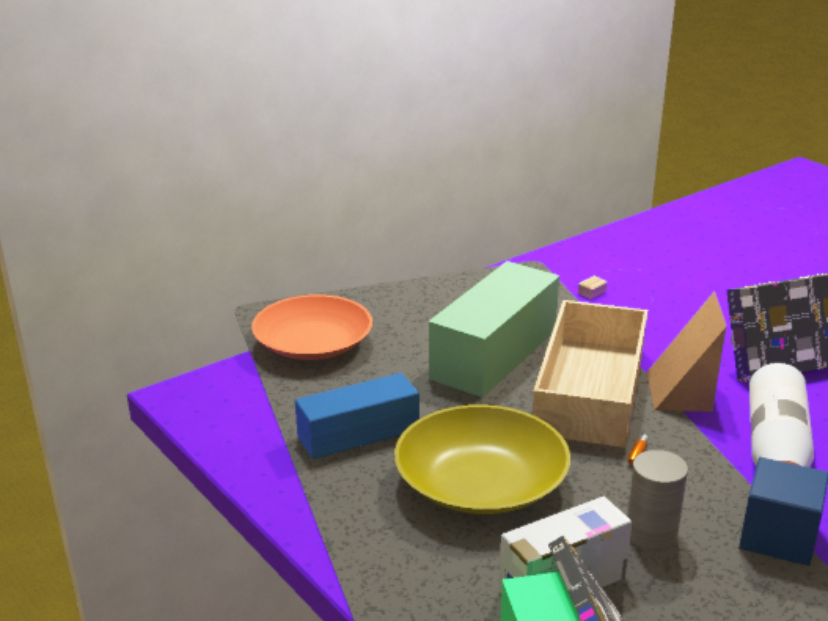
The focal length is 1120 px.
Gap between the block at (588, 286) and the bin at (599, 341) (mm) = 84
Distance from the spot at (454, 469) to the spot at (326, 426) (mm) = 101
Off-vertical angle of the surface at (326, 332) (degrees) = 89
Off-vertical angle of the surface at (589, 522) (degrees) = 90
